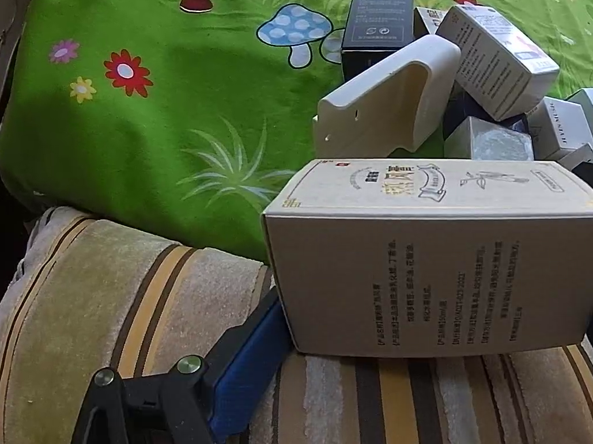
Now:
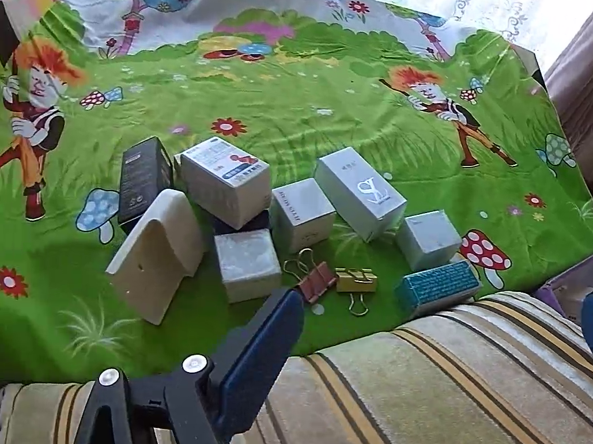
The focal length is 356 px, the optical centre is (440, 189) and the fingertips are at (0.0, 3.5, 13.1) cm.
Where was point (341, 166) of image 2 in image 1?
out of view
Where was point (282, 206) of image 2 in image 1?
[550, 119]
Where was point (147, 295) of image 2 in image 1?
[345, 152]
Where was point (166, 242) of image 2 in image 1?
[415, 97]
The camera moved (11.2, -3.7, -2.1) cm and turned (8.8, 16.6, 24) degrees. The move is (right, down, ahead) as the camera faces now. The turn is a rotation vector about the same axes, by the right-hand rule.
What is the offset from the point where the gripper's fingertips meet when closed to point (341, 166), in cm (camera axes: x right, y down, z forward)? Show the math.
Match in image 1: out of view, so can't triangulate
Estimated depth ≈ 32.0 cm
Right of the camera ≈ -9.2 cm
Down from the camera ≈ -2.1 cm
Offset = (right, down, depth) − fingertips = (-9.2, -2.1, 32.0) − (0.0, 3.5, 13.1) = (-9.2, -5.6, 18.9) cm
Is that point where the fingertips would close? no
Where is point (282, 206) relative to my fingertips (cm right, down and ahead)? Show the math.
Match in image 1: (550, 119)
Lens distortion: too large to triangulate
Estimated depth ≈ 25.6 cm
Right of the camera ≈ -12.3 cm
Down from the camera ≈ 1.3 cm
Offset = (right, down, depth) − fingertips = (-12.3, 1.3, 25.6) − (0.0, 3.5, 13.1) = (-12.3, -2.2, 12.5) cm
Is that point where the fingertips would close? no
